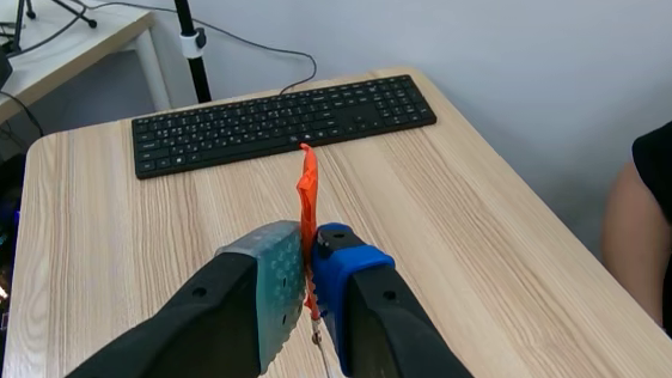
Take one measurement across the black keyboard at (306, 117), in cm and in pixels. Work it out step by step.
Physical span ~ 41.4 cm
Edges: (134, 150), (422, 96)
Span in pixels = sqrt((422 - 134)**2 + (150 - 96)**2) = 293 px
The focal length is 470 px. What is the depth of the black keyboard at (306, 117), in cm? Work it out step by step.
Distance = focal length * physical span / span in pixels = 470 * 41.4 / 293 = 66.4 cm
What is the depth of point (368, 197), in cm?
58.2
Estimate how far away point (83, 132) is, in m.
0.66
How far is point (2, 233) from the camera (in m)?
0.86
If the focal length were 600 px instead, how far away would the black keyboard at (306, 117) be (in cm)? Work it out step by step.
Distance = focal length * physical span / span in pixels = 600 * 41.4 / 293 = 84.8 cm
